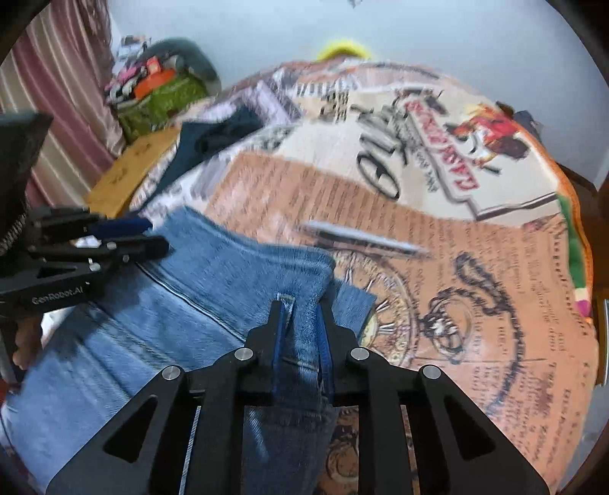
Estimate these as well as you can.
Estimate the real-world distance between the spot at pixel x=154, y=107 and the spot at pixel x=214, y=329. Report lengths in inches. ~61.4 inches
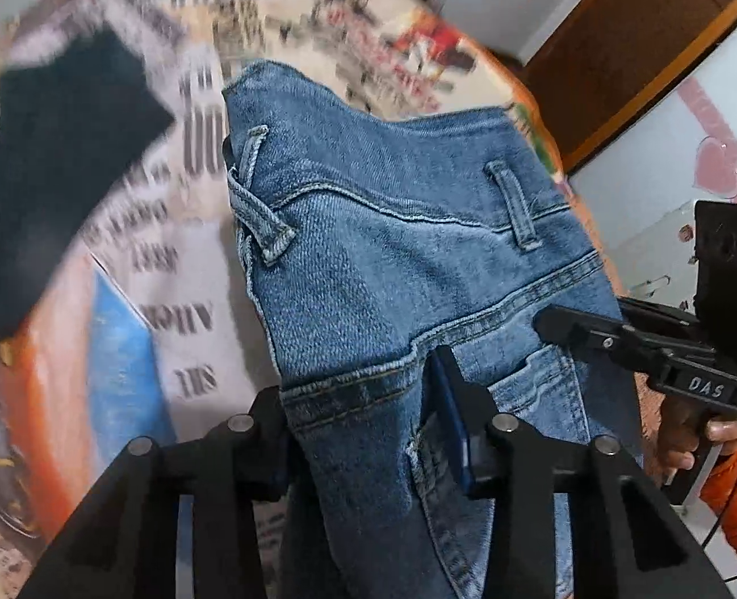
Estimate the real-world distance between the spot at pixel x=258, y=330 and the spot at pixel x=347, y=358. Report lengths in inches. ~4.5 inches
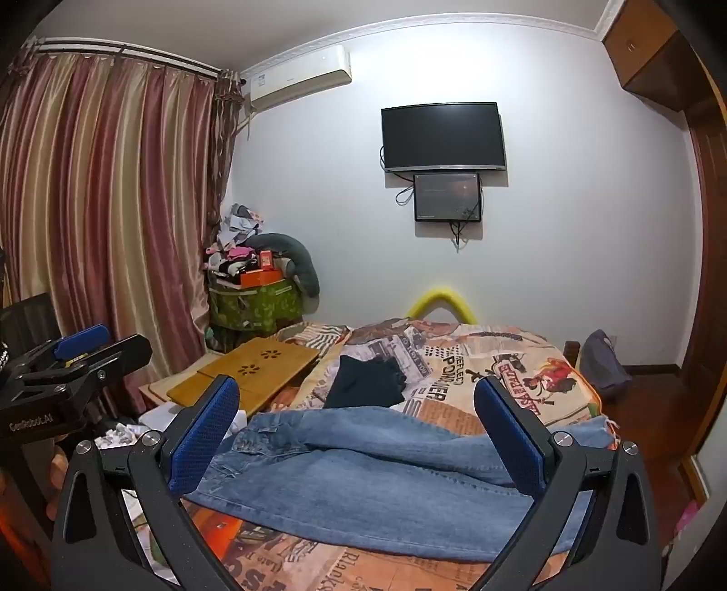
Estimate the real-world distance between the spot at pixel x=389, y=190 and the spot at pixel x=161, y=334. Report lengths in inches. ~67.2 inches
